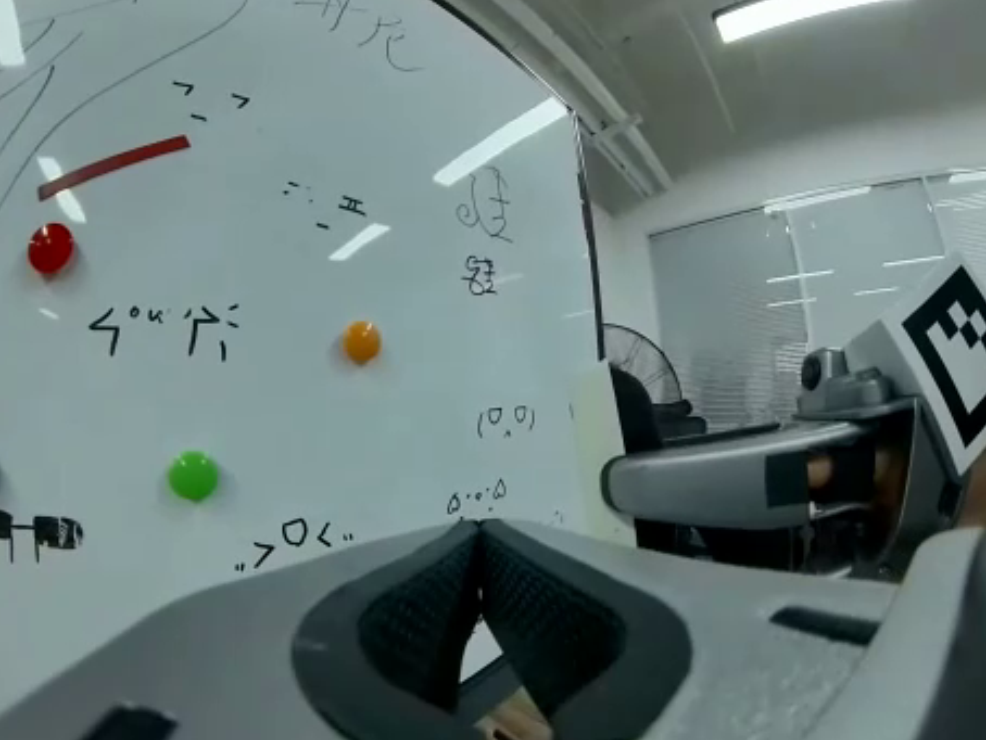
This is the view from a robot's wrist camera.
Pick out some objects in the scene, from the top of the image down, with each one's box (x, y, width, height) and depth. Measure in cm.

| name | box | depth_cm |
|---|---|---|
| ceiling light | [434, 98, 135, 89] | 49.5 |
| window blind | [652, 210, 156, 220] | 208.6 |
| orange round magnet | [343, 321, 37, 44] | 23.6 |
| green round magnet | [167, 451, 52, 50] | 15.2 |

